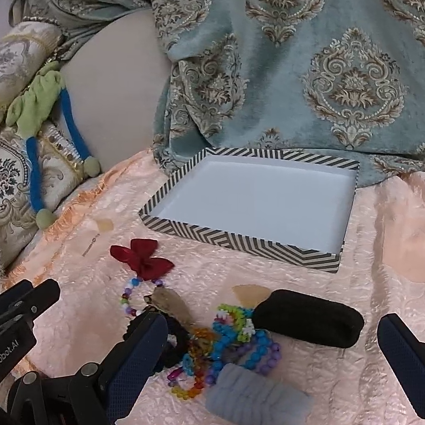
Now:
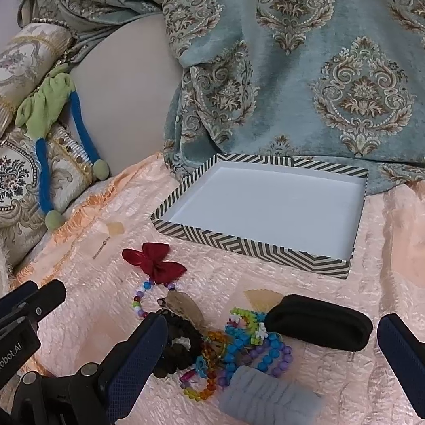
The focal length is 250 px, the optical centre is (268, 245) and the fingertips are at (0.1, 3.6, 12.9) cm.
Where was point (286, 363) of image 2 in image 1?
[275, 360]
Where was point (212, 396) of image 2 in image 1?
[199, 395]
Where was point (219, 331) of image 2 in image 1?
[206, 328]
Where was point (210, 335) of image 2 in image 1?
[197, 332]
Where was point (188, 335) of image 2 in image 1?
[174, 332]
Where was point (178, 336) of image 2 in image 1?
[167, 334]
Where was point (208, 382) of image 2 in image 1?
[196, 381]
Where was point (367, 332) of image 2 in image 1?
[358, 328]
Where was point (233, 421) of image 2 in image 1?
[221, 421]
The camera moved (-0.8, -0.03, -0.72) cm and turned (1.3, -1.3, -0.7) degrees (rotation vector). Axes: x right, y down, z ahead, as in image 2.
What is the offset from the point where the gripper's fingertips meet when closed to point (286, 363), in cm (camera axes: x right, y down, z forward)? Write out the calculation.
Same point in image 1: (275, 360)
Lens distortion: too large to triangulate
Estimated depth ~ 22.9 cm
Right of the camera ~ 1.8 cm
Down from the camera ~ 11.8 cm
Offset = (right, down, depth) - fingertips = (1.8, 11.8, 22.9) - (0.1, 3.6, 12.9) = (1.7, 8.2, 10.0) cm
Is that point where the fingertips would close? no
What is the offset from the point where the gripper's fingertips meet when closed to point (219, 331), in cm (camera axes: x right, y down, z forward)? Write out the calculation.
Same point in image 1: (206, 328)
Lens distortion: small
Without the rotation = (206, 328) rotated by (-1.3, 1.3, 0.7) degrees = (210, 333)
Shift in x = 210 - 219 = -9 px, too small to triangulate
Estimated depth ~ 24.0 cm
Right of the camera ~ -5.0 cm
Down from the camera ~ 8.8 cm
Offset = (right, down, depth) - fingertips = (-5.0, 8.8, 24.0) - (0.1, 3.6, 12.9) = (-5.1, 5.2, 11.1) cm
Is that point where the fingertips would close? no
